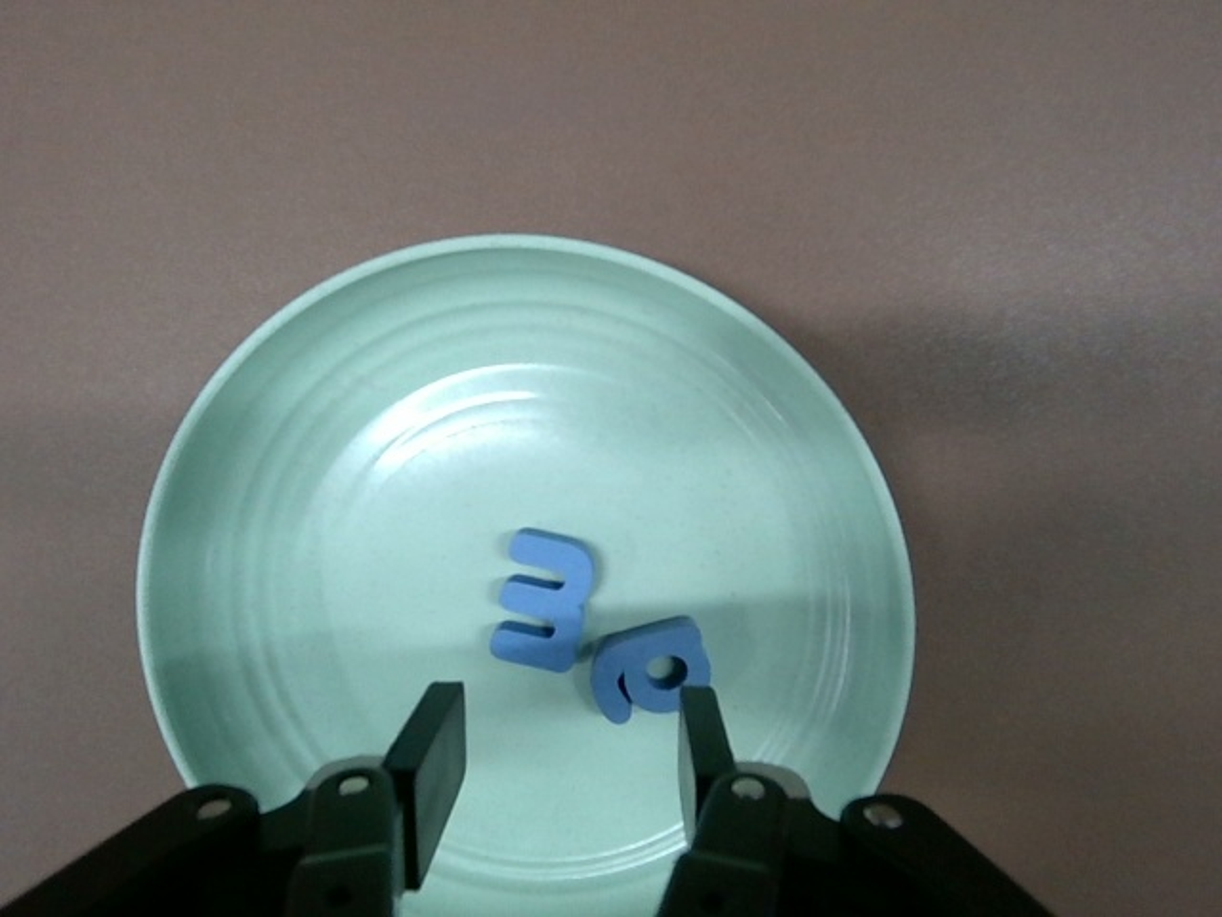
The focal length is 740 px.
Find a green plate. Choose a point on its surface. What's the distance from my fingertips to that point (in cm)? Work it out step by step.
Where the fingertips would meet: at (570, 746), depth ≈ 16.4 cm
Green plate: at (464, 392), depth ≈ 20.3 cm
Forward = object depth - fingertip depth = 20.3 - 16.4 = 3.9 cm
Right of the fingertips ≈ -3.1 cm
Down from the fingertips ≈ -8.3 cm
Total distance = √(forward² + right² + down²) = √(3.9² + (-3.1)² + (-8.3)²) = 9.7 cm
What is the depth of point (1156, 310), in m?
0.195
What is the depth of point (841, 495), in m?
0.186
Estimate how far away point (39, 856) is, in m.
0.234
